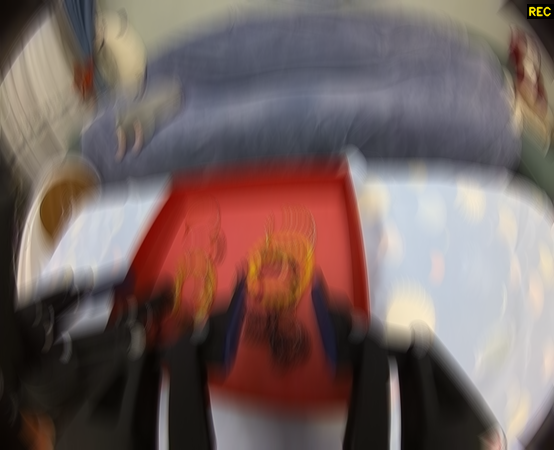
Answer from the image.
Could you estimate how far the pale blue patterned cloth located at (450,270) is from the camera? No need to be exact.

180 mm

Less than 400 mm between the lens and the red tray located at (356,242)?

Yep

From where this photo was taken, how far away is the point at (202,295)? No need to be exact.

215 mm

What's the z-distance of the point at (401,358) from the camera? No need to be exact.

63 mm

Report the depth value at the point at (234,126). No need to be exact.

690 mm

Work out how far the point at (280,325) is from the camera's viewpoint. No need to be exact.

183 mm

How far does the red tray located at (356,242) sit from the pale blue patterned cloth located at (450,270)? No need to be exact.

126 mm

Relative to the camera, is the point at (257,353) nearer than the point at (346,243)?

Yep

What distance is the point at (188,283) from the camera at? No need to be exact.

229 mm

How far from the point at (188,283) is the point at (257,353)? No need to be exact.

115 mm

